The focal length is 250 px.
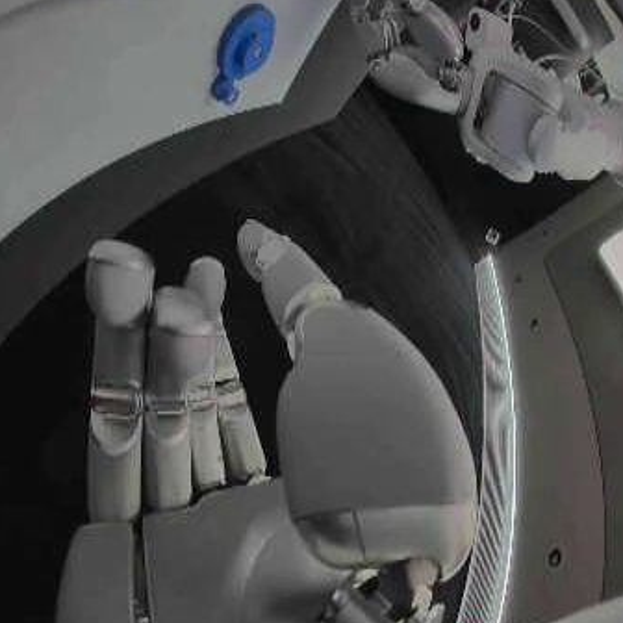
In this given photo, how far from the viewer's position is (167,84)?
14.3 centimetres

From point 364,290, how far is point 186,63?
990 millimetres

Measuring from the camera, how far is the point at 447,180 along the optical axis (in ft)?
8.219

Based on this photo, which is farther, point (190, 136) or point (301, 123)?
point (301, 123)

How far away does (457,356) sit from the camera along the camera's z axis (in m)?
1.595

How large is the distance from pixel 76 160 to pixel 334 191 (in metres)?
1.147

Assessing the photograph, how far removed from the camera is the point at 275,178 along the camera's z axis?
3.040 feet

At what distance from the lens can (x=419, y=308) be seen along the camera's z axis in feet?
4.538

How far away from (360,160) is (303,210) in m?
0.736

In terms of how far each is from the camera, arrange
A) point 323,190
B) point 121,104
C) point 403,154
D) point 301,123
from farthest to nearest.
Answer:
1. point 403,154
2. point 323,190
3. point 301,123
4. point 121,104

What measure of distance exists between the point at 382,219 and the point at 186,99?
1350 millimetres

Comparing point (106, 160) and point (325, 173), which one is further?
point (325, 173)

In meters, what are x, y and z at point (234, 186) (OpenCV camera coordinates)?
(-0.251, -0.345, 0.788)

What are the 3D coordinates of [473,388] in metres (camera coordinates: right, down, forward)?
(1.261, 0.439, 1.697)

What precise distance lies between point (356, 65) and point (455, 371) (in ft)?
5.019

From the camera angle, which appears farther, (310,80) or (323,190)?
(323,190)

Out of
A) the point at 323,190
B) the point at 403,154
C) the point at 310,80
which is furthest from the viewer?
the point at 403,154

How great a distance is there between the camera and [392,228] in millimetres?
1433

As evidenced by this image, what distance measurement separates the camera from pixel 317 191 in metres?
1.076

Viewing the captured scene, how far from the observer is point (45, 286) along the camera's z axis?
147mm

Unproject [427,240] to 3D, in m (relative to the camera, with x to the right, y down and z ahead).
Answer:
(0.875, -0.432, 1.784)

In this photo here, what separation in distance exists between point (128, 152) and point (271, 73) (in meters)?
0.189

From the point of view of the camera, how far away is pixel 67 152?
0.100 m
